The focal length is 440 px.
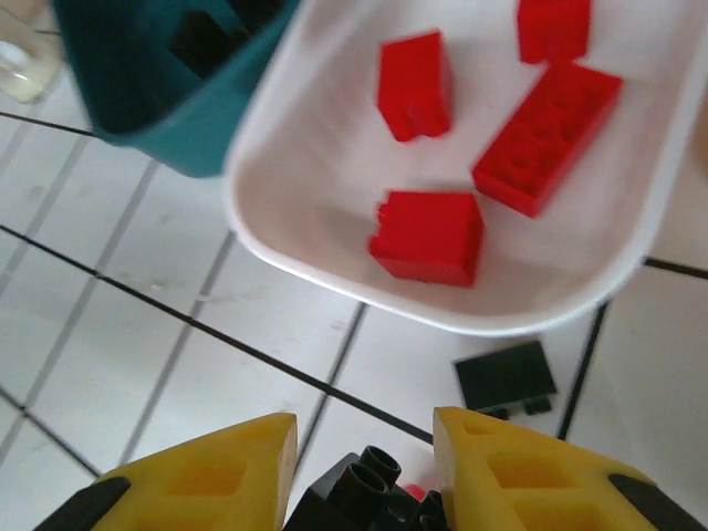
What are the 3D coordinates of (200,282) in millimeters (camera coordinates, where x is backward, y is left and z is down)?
(-263, 92, 8)

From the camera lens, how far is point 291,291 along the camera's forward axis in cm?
23.6

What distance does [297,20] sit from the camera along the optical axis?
0.202m

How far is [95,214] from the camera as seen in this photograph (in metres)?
0.325

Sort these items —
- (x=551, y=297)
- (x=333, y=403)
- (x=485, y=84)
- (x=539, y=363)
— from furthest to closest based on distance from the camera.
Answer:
(x=485, y=84) → (x=333, y=403) → (x=551, y=297) → (x=539, y=363)

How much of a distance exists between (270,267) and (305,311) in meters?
0.037

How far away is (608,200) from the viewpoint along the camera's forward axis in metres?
0.182

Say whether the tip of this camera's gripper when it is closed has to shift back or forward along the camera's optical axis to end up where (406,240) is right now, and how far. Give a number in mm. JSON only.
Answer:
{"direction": "forward", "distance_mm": 88}

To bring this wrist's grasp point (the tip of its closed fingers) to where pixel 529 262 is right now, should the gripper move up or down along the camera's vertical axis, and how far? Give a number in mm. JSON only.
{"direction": "up", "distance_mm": 38}

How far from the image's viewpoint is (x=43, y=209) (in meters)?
0.353

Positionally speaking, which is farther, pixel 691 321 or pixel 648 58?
pixel 648 58

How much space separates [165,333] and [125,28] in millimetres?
276

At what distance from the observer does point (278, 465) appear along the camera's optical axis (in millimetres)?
66

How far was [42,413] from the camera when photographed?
0.919 feet

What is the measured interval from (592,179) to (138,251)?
27.1cm

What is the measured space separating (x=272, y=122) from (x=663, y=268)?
0.177 meters

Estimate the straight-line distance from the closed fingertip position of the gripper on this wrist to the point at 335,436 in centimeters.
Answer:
11.7

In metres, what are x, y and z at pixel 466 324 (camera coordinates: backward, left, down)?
(-0.131, -0.034, 0.016)

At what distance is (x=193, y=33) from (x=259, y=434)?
300mm

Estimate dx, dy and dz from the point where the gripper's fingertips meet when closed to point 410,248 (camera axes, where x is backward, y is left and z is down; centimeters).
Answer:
(-8.7, -2.1, -4.3)

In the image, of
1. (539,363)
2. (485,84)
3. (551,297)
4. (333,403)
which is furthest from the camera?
(485,84)

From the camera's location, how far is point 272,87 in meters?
0.197

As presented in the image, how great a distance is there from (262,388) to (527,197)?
0.510 feet

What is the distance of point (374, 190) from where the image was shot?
23.2 cm

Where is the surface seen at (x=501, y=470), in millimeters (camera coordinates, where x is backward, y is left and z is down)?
(-69, -24, 32)

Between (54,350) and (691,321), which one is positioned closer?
(691,321)

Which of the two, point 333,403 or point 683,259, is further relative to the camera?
point 333,403
